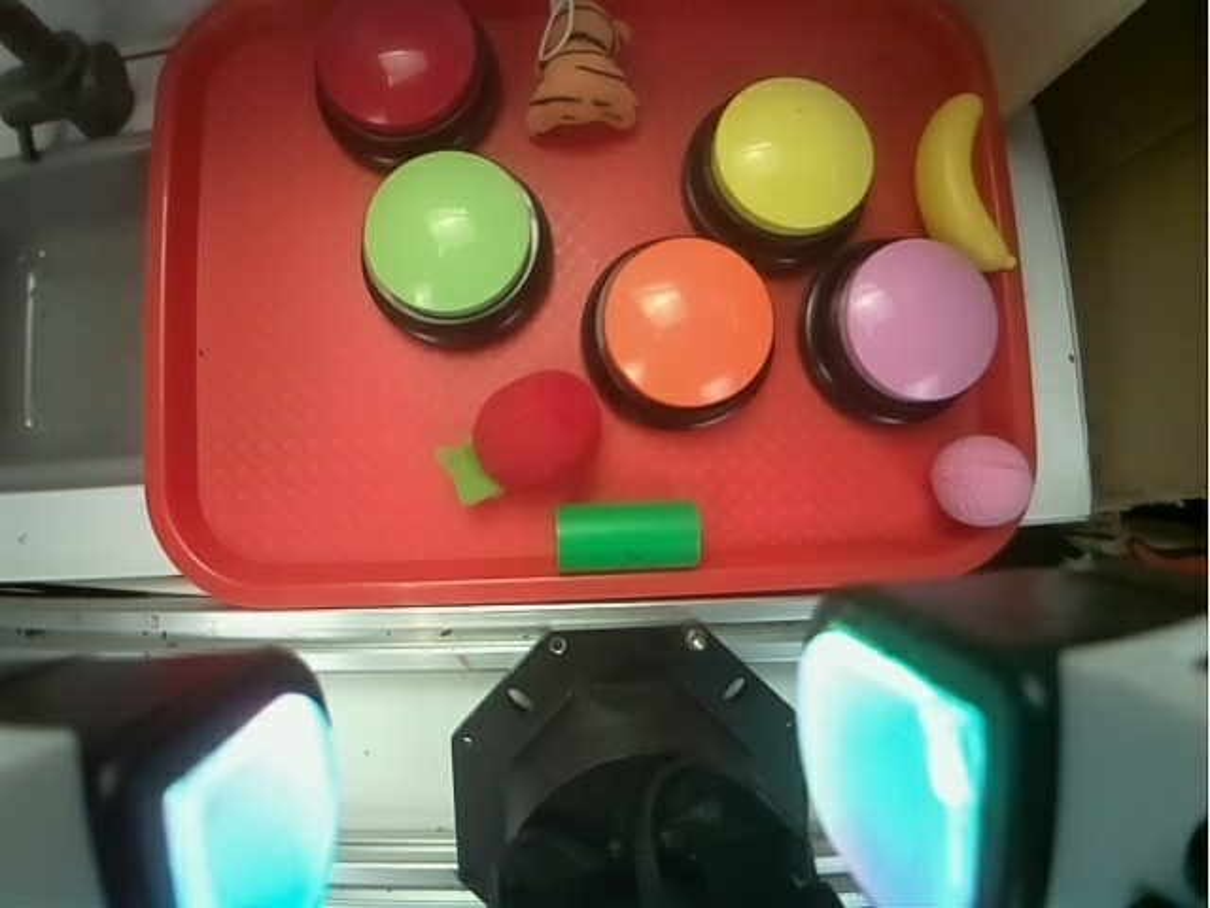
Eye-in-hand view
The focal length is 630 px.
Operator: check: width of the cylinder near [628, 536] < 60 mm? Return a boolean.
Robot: True
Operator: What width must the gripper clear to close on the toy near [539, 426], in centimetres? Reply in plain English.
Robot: In reality, the toy near [539, 426] is 4.4 cm wide.
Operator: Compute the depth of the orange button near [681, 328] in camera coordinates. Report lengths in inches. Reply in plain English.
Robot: The depth of the orange button near [681, 328] is 10.0 in.
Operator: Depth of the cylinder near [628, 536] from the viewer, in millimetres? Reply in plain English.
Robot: The estimated depth of the cylinder near [628, 536] from the camera is 265 mm.
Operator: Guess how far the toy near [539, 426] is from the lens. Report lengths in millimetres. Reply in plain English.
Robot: From the lens, the toy near [539, 426] is about 248 mm away.
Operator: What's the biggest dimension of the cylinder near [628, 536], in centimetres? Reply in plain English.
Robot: Along its longest axis, the cylinder near [628, 536] measures 6.2 cm.
